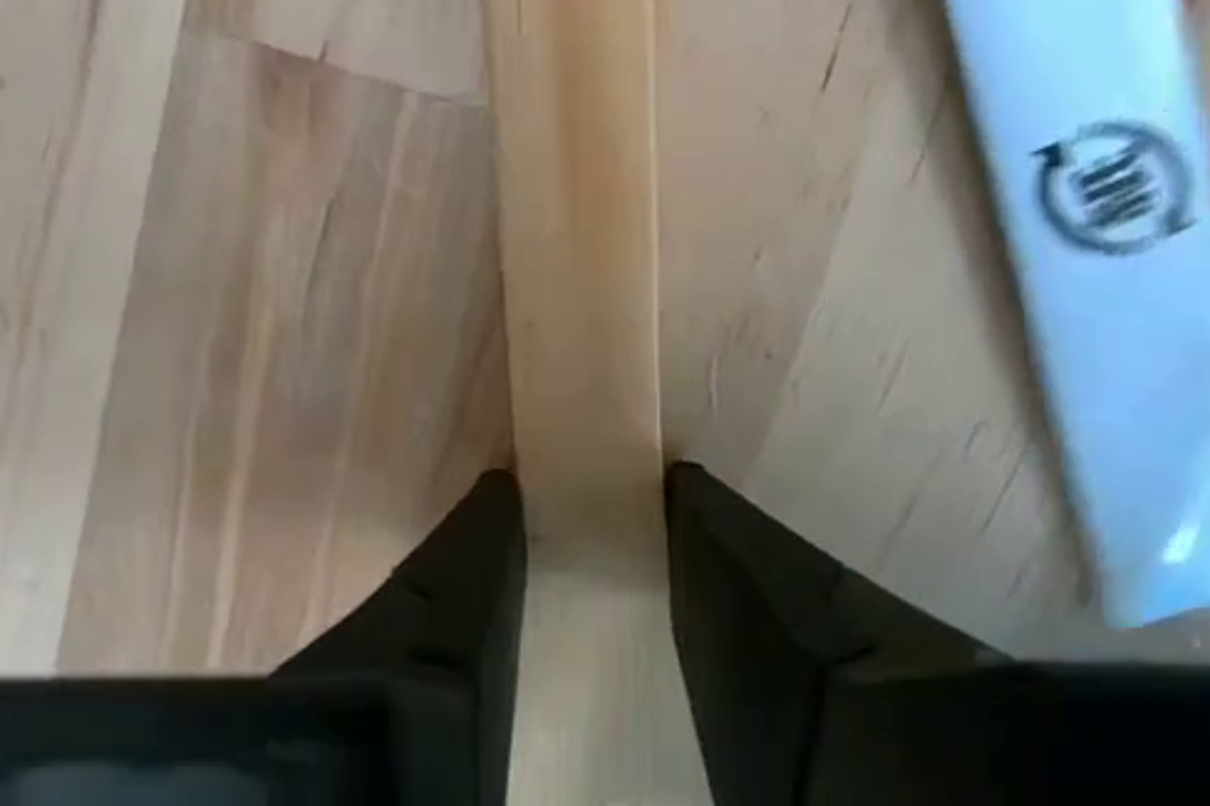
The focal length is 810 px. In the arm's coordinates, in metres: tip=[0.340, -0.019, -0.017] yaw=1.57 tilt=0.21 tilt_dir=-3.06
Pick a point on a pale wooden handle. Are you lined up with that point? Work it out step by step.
Pale wooden handle: pixel (581, 212)
Spot straight below the gripper: (602, 497)
Error right in the image ≈ -0.003 m
Error up in the image ≈ 0.037 m
Image right, in the arm's axes = (cos(yaw), sin(yaw)) = (cos(1.57), sin(1.57)) = (0.001, 1.000)
Image up, in the arm's axes = (-sin(yaw), cos(yaw)) = (-1.000, 0.001)
Move = error right * image right + error up * image up = -0.003 * (0.001, 1.000) + 0.037 * (-1.000, 0.001) = (-0.037, -0.003) m
New position = tip + move = (0.340, -0.019) + (-0.037, -0.003) = (0.303, -0.022) m
Length of the move = sqrt((-0.037)^2 + (-0.003)^2) = 0.037 m
Lined up (within 0.02 m)? 0.037 >= 0.02, so no
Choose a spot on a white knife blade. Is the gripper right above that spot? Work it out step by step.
White knife blade: pixel (1104, 212)
Spot straight below the gripper: (602, 497)
Error right in the image ≈ 0.058 m
Error up in the image ≈ 0.037 m
Image right, in the arm's axes = (cos(yaw), sin(yaw)) = (cos(1.57), sin(1.57)) = (0.001, 1.000)
Image up, in the arm's axes = (-sin(yaw), cos(yaw)) = (-1.000, 0.001)
Move = error right * image right + error up * image up = 0.058 * (0.001, 1.000) + 0.037 * (-1.000, 0.001) = (-0.037, 0.058) m
New position = tip + move = (0.340, -0.019) + (-0.037, 0.058) = (0.303, 0.039) m
Length of the move = sqrt((-0.037)^2 + 0.058^2) = 0.069 m
Lined up (within 0.02 m)? 0.069 >= 0.02, so no
